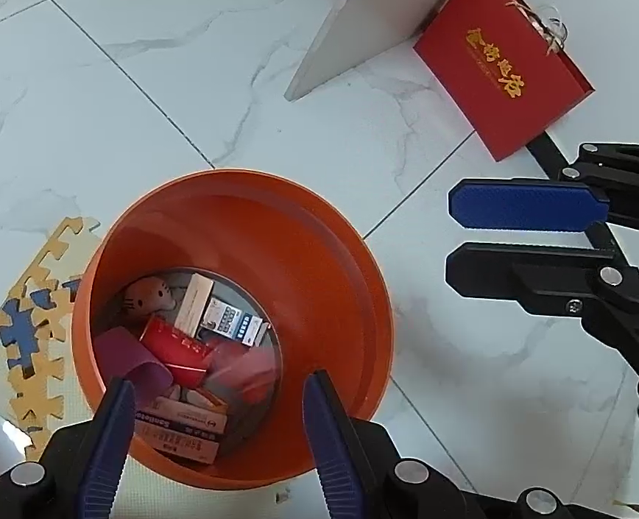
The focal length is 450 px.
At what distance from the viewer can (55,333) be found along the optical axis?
0.49 meters

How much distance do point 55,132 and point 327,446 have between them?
2.363 ft

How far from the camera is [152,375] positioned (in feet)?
1.55

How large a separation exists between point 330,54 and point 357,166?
0.704 ft

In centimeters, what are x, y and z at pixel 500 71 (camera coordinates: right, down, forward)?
(42.5, -41.5, 90.3)

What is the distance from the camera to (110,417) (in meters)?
0.09

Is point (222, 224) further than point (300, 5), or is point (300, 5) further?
point (300, 5)

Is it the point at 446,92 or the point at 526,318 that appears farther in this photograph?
the point at 446,92

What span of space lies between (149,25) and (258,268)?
0.60m

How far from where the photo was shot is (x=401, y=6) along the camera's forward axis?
31.51 inches

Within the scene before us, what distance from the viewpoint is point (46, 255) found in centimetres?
55.2

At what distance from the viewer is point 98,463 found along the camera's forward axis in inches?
2.97

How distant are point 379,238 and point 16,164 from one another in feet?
2.05

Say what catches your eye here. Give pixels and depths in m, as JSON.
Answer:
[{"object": "red packet", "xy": [174, 354], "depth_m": 0.491}, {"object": "small plush toy", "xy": [150, 295], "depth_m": 0.507}, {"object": "purple cup", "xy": [132, 358], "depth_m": 0.465}, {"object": "foam puzzle mat", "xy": [21, 343], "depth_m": 0.480}, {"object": "orange bin", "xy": [316, 225], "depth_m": 0.363}, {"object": "red folder", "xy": [503, 59], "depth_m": 0.881}]

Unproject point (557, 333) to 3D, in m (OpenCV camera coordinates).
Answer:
(0.569, 0.159, 0.951)

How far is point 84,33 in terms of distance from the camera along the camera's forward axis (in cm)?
70.8

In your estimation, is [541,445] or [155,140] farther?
[541,445]

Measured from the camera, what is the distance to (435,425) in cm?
73.9
